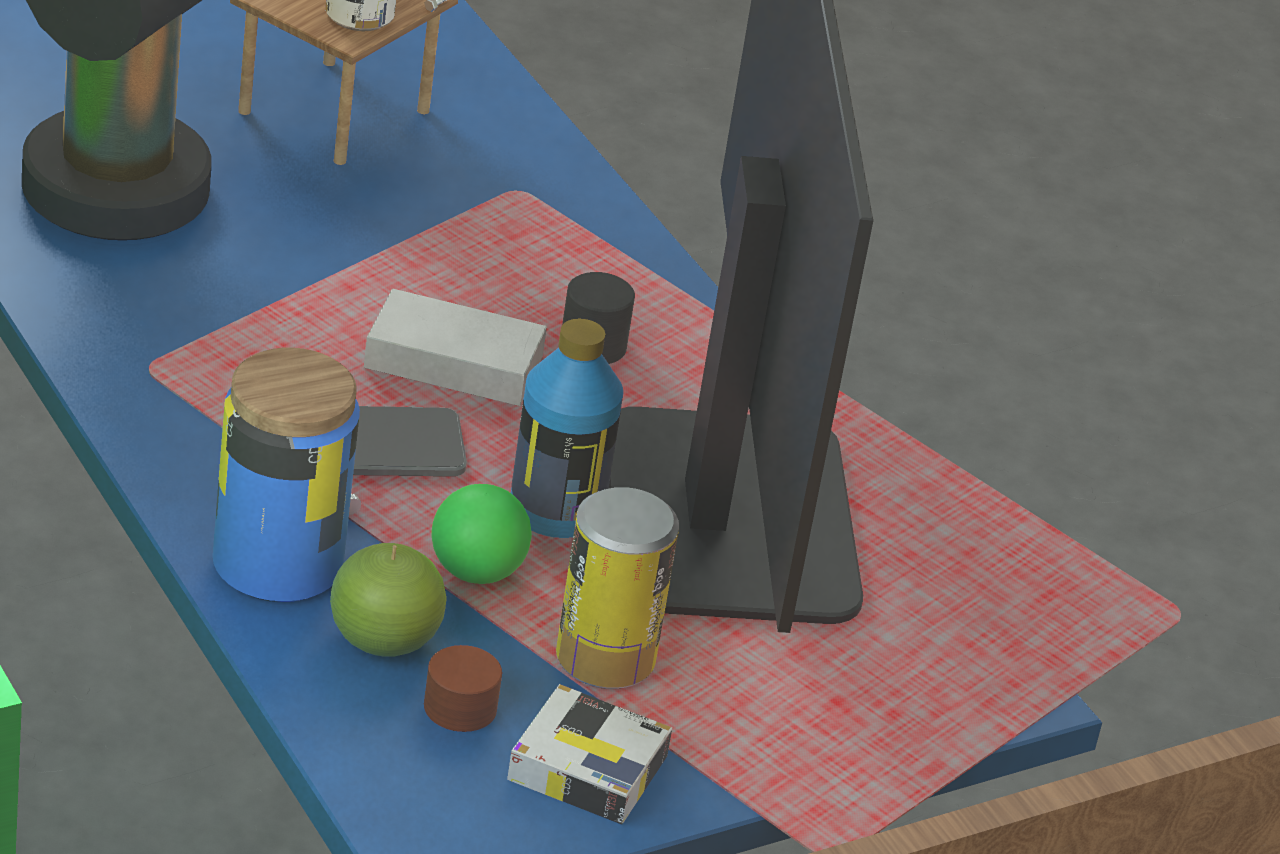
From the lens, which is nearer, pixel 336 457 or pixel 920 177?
pixel 336 457

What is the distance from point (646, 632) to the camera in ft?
7.896

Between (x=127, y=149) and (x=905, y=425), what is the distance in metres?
1.425

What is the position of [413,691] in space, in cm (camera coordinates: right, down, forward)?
(-14.6, 17.1, 240.7)

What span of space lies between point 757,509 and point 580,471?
0.143 meters

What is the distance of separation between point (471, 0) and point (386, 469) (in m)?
2.079

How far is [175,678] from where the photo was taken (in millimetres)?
3520

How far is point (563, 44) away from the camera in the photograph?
452.4 cm

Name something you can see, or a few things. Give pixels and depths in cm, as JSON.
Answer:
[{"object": "cylinder", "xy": [603, 307], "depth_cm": 268.7}, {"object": "ball", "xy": [481, 533], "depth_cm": 245.6}]

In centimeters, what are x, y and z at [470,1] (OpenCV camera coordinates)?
(-20.8, -52.2, 457.6)

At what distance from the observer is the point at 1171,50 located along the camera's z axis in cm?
470.3

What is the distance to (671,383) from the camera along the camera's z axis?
2709mm

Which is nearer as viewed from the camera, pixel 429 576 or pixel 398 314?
pixel 429 576

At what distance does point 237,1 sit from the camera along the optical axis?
2.857m

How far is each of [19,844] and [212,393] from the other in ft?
2.735

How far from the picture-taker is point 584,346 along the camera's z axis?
2.475 meters

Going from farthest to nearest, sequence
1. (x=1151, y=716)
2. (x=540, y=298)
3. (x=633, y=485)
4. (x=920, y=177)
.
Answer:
(x=920, y=177), (x=1151, y=716), (x=540, y=298), (x=633, y=485)

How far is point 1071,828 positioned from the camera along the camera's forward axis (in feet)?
6.919
